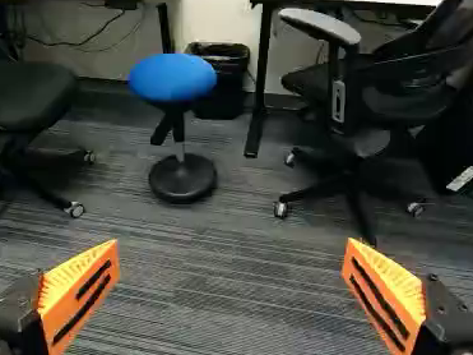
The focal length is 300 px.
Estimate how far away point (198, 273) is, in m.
1.131
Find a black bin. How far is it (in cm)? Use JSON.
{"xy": [230, 58], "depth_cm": 173.4}
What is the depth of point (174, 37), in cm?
195.3
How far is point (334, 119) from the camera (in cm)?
98.9
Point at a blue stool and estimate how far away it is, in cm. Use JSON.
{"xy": [170, 79], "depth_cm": 103.9}
